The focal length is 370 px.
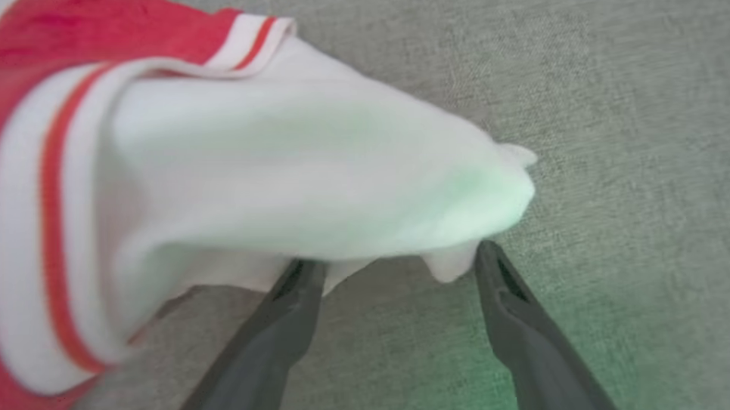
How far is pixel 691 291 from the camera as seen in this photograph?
0.120 m

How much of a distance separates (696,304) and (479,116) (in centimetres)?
9.9

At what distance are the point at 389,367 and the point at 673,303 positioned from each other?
0.099 meters

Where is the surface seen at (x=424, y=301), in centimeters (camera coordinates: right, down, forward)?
(1.9, 3.2, 12.4)

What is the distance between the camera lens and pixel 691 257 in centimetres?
12.2

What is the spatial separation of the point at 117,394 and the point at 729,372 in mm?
200

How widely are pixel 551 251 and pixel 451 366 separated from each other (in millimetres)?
51

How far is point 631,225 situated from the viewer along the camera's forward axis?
0.410ft

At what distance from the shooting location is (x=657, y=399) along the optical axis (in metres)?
0.115

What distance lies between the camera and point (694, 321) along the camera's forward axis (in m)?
0.118

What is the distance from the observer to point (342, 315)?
0.125 m

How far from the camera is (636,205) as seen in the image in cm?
12.4

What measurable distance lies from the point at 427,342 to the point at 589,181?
0.080 meters

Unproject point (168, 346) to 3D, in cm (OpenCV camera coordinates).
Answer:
(-6.3, 4.6, 12.6)

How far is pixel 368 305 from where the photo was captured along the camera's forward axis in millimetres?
125

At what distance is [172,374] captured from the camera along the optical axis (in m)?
0.124

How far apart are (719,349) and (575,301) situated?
0.052 meters

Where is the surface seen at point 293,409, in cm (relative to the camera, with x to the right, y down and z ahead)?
(-2.2, 6.4, 12.2)
